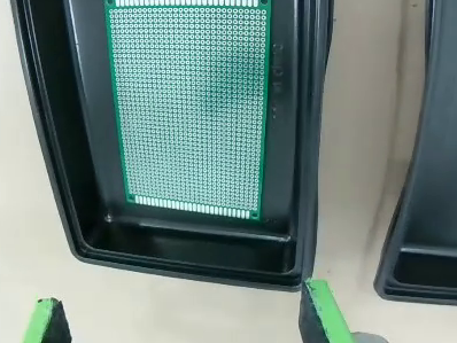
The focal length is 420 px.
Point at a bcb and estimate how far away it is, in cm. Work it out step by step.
Location: (193, 108)
Edge pixels: (115, 103), (267, 106)
Span in the image = √((267 − 115)² + (106 − 103)²) = 152 px
Real span ≈ 7.8 cm
Depth = focal length × real span / span in the image = 420 × 7.8 / 152 = 21.6 cm
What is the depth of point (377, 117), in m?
0.182
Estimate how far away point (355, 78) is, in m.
0.175
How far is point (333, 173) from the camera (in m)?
0.203
